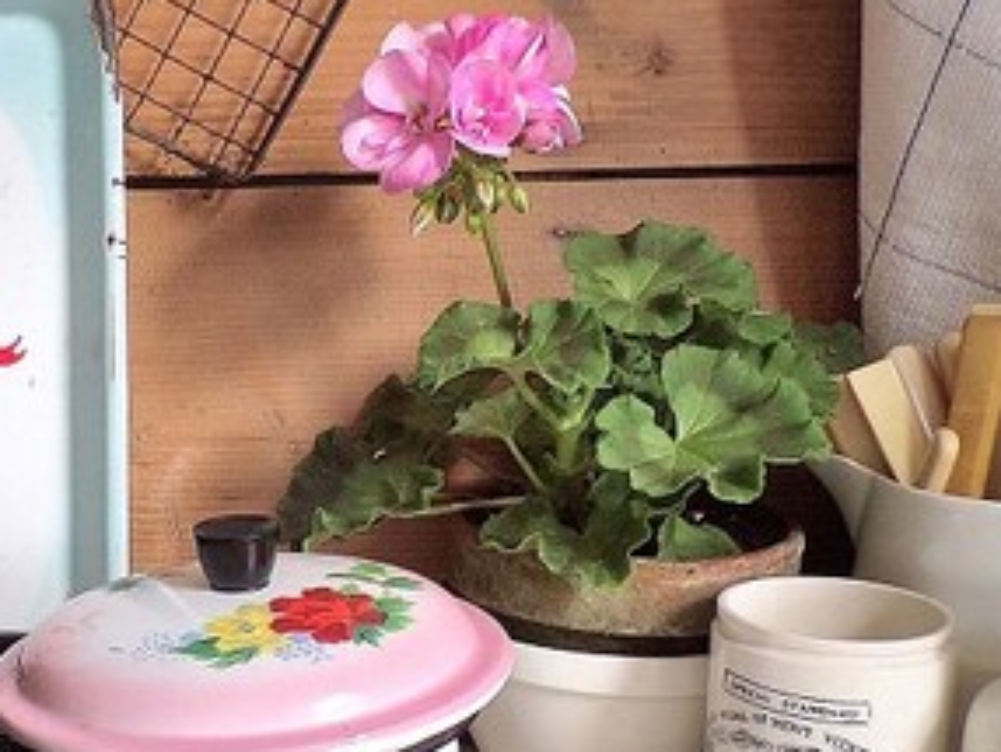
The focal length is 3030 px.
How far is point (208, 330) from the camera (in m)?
1.216
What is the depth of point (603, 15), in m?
1.178
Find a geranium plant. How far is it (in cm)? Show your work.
Location: (575, 365)
Endpoints: (386, 43), (680, 554)
Span in the image = sqrt((680 - 386)^2 + (554 - 43)^2) = 590 px
Physical span: about 21.0 cm
Distance from the camera = focal length * physical span / span in the image = 3030 * 21.0 / 590 = 107.8 cm
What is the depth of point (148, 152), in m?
1.198
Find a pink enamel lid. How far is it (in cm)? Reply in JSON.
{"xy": [246, 662], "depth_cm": 93.5}
